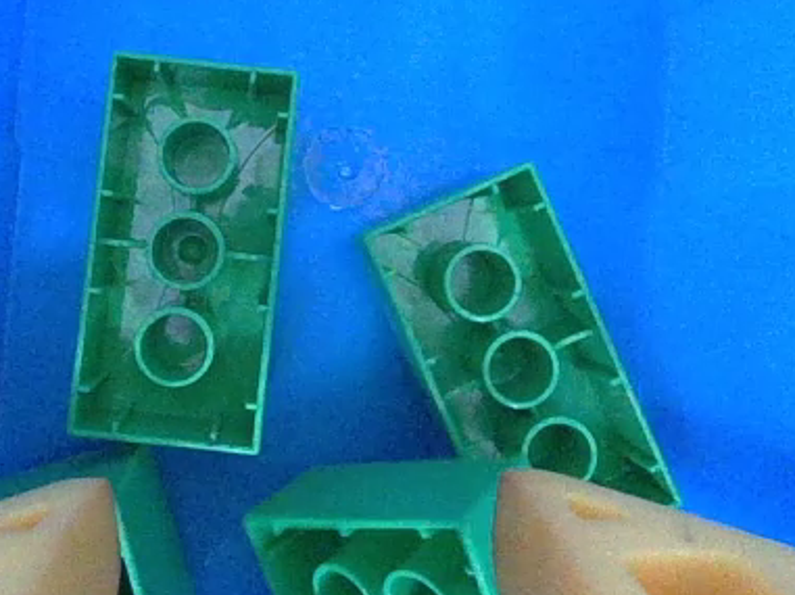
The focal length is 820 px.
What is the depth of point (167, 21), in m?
0.158
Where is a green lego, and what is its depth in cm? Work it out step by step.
Pixel: (197, 143)
Endpoints: (163, 442), (203, 62)
Size in the image = sqrt((203 - 163)^2 + (442 - 62)^2) = 382 px
True size: about 6.4 cm
Distance = focal length * true size / size in the image = 820 * 6.4 / 382 = 13.7 cm
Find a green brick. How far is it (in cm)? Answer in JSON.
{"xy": [372, 554], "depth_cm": 12.9}
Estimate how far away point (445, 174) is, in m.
0.160
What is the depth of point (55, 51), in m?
0.156
